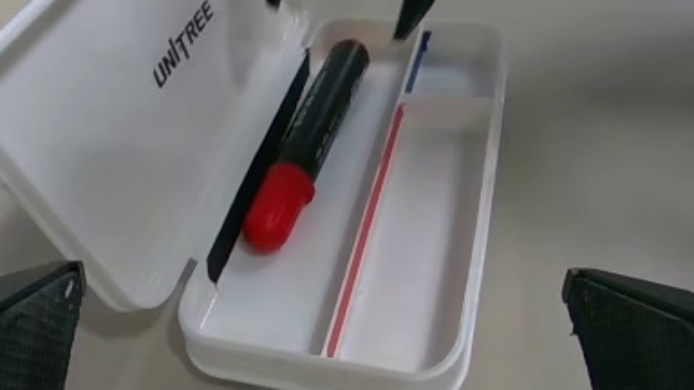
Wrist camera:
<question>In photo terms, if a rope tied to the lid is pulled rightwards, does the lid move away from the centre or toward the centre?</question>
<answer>Toward the centre</answer>
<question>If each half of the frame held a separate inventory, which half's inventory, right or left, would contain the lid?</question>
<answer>Left</answer>
